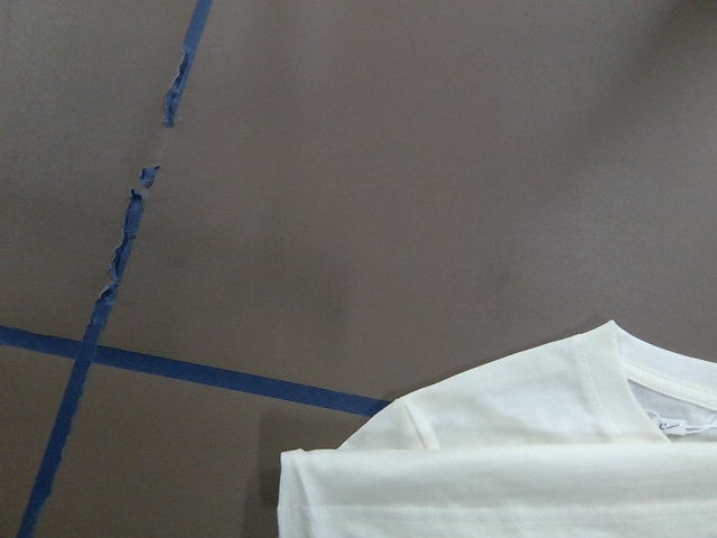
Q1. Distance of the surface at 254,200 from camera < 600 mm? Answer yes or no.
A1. yes

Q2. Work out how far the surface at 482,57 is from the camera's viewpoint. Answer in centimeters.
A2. 35.0 cm

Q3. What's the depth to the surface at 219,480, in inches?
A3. 10.6 in

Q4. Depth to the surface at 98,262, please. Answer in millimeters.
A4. 298 mm

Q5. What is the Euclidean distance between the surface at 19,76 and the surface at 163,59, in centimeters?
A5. 9.0 cm

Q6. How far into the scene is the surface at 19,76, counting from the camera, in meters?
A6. 0.328 m

